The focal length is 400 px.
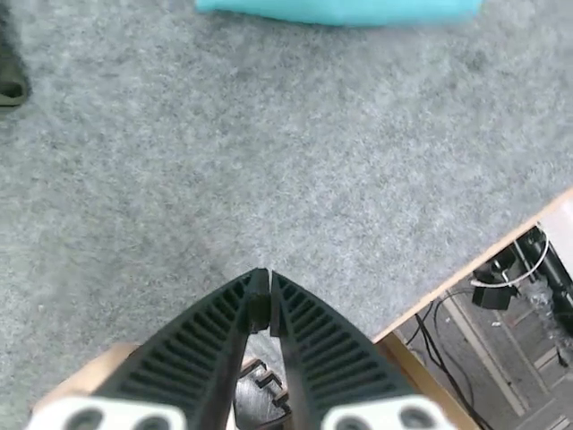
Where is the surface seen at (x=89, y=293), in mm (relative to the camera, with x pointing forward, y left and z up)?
(224, 113, -43)

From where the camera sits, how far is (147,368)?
8.7cm

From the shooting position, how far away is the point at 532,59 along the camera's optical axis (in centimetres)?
24.1

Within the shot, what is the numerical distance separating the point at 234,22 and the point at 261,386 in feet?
0.690

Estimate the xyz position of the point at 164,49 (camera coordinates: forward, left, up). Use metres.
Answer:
(0.210, 0.068, 0.086)

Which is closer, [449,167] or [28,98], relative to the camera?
[28,98]

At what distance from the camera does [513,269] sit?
1.034 m

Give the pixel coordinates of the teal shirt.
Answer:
[340, 8]

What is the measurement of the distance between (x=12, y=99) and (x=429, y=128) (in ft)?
0.734

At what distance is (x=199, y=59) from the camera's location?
214 mm

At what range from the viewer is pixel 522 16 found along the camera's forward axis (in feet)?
0.772

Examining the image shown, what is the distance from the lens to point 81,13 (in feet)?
0.661

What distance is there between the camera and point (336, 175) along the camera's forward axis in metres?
0.236

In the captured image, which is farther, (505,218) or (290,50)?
(505,218)

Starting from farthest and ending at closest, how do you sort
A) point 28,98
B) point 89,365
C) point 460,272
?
point 460,272
point 89,365
point 28,98

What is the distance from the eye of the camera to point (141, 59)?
209 mm

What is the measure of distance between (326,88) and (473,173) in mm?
105

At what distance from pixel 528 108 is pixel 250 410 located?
0.251 m
